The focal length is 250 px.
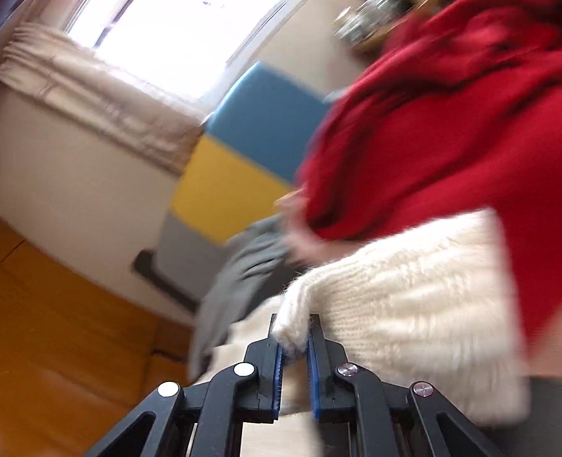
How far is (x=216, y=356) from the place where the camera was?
0.494m

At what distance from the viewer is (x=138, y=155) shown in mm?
1137

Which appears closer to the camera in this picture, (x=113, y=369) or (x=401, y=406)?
(x=401, y=406)

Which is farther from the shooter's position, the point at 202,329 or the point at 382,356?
the point at 202,329

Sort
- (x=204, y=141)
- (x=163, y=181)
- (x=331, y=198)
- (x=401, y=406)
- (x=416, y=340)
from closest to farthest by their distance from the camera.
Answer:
(x=401, y=406) < (x=416, y=340) < (x=331, y=198) < (x=204, y=141) < (x=163, y=181)

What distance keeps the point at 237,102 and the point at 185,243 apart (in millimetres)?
675

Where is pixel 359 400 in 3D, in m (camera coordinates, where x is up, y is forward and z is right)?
(-0.048, 0.054, 0.022)

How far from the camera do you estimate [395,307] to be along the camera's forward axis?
107 mm

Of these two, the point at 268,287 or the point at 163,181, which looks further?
the point at 163,181

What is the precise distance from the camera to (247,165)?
3.134ft

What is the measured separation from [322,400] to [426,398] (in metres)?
0.033

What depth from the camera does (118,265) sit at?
137.9 centimetres

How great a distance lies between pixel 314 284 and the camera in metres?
0.130

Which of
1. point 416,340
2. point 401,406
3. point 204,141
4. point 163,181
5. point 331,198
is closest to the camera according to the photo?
point 401,406

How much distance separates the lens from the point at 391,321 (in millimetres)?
104

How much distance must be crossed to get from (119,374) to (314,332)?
155.3 cm

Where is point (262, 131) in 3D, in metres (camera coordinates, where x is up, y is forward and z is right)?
(0.380, 0.912, -0.075)

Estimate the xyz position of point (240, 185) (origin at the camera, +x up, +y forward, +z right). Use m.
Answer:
(0.176, 0.981, -0.165)

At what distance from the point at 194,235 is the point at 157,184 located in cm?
41.9

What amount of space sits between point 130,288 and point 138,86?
1.294m

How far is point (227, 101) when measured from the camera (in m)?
0.914

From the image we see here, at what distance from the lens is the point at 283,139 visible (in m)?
0.913

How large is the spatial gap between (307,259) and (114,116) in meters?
1.165
